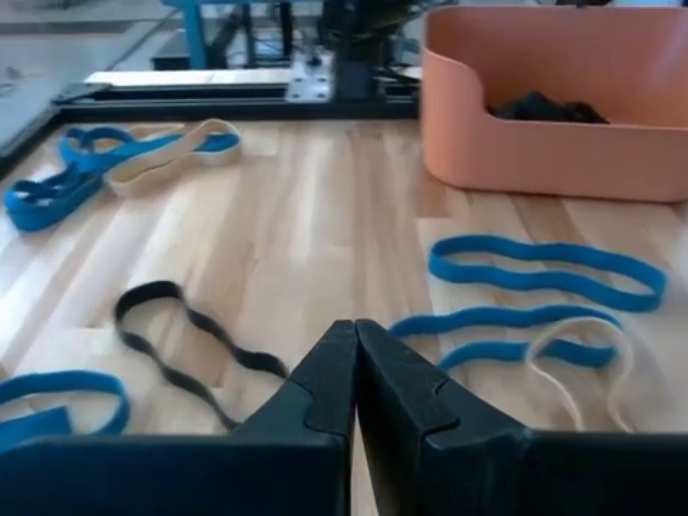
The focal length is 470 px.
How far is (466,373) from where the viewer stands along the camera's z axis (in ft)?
0.92

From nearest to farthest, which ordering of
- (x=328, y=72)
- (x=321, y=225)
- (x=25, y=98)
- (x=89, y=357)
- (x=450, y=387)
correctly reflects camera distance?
(x=450, y=387) → (x=89, y=357) → (x=321, y=225) → (x=328, y=72) → (x=25, y=98)

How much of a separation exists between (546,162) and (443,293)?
0.16m

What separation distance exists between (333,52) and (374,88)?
0.207 ft

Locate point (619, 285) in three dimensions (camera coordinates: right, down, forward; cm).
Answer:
(19.4, 2.0, 33.8)

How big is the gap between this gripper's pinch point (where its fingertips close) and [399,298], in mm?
220

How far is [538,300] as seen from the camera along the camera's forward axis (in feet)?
1.07

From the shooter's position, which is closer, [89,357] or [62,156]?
[89,357]

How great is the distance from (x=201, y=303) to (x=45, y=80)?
386.1cm

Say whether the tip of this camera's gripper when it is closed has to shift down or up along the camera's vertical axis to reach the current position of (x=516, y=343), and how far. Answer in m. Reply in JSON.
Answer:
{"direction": "down", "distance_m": 0.031}

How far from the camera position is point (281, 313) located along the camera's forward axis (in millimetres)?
316

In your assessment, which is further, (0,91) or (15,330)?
(0,91)

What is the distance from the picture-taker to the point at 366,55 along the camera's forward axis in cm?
52.4

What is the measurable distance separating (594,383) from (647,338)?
5.8 cm

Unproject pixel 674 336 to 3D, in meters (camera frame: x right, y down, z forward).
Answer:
(0.208, 0.049, 0.303)

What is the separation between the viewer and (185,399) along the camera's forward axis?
262 millimetres

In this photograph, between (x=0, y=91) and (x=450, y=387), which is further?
(x=0, y=91)

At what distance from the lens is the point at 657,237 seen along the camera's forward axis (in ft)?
1.25

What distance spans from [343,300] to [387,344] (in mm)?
237

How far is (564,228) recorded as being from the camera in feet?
1.29

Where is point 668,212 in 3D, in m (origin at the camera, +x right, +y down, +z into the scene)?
(0.275, -0.038, 0.408)

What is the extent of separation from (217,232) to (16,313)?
0.514ft

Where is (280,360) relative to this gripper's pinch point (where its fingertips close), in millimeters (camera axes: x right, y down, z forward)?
(-41, 40, 162)

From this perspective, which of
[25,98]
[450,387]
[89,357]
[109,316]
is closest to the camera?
[450,387]

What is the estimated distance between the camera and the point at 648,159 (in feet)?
1.27

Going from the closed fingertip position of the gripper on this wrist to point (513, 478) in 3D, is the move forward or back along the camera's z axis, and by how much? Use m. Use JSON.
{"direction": "back", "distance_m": 0.071}

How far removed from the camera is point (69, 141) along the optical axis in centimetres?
46.8
